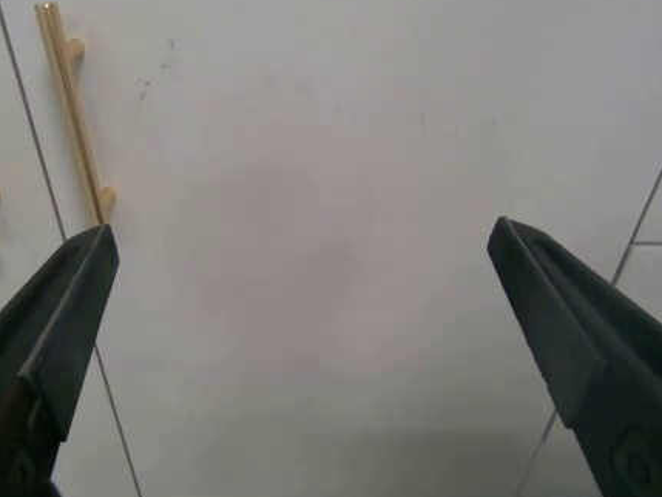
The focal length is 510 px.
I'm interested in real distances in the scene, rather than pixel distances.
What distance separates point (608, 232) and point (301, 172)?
0.649ft

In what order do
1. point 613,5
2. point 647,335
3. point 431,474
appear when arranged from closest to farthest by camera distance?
point 647,335 → point 613,5 → point 431,474

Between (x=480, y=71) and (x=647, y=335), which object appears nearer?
(x=647, y=335)

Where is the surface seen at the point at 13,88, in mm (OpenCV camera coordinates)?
(-165, -83, 243)

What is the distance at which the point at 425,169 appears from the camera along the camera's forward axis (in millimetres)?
296

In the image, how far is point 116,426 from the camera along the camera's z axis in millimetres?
404

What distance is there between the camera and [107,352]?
1.165 ft

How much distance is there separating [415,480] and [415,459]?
0.118ft

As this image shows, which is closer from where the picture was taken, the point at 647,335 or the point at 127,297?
the point at 647,335

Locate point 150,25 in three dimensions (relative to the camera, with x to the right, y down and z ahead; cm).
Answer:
(-8.7, -10.8, 23.5)

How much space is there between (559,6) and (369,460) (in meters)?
0.377

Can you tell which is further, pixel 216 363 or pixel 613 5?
pixel 216 363

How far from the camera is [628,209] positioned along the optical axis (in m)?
0.328

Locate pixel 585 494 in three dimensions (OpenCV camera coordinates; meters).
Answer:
(0.251, 0.245, 0.526)

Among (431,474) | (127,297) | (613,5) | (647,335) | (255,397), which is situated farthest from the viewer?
(431,474)

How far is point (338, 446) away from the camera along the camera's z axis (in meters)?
0.444

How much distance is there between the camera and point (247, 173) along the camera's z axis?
28.5 centimetres

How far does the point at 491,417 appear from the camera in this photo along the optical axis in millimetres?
437

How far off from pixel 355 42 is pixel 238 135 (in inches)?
2.99

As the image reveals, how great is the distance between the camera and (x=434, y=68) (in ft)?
0.869

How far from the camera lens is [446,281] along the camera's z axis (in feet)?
1.134

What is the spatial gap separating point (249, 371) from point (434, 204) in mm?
185

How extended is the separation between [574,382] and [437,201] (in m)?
0.217
